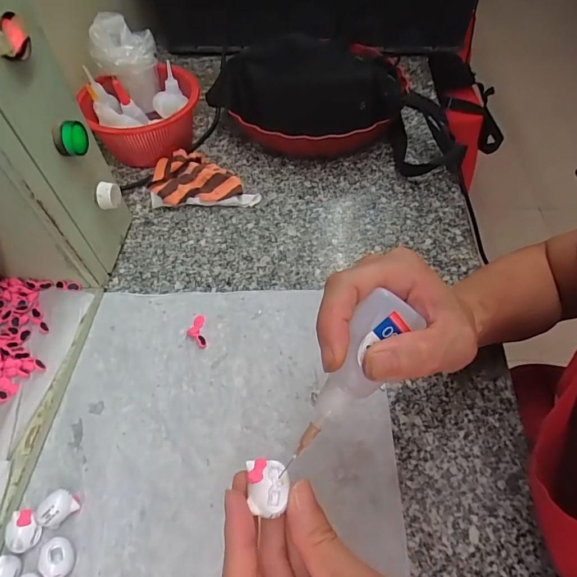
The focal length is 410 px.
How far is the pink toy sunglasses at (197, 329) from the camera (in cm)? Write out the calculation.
Edges: (198, 315), (201, 348)
Real size ≈ 3.2 cm
Size in pixels = √((201 − 198)² + (348 − 315)²) = 33 px
Depth = focal length × real size ÷ size in pixels = 410 × 3.2 ÷ 33 = 39.8 cm
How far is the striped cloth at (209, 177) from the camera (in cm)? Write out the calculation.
Edges: (150, 196), (260, 195)
Real size ≈ 13.4 cm
Size in pixels = √((260 − 150)² + (196 − 195)²) = 110 px
Depth = focal length × real size ÷ size in pixels = 410 × 13.4 ÷ 110 = 49.9 cm
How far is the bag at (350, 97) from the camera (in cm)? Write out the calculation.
Edges: (207, 103), (464, 148)
Real size ≈ 34.4 cm
Size in pixels = √((464 − 207)² + (148 − 103)²) = 261 px
Depth = focal length × real size ÷ size in pixels = 410 × 34.4 ÷ 261 = 54.0 cm
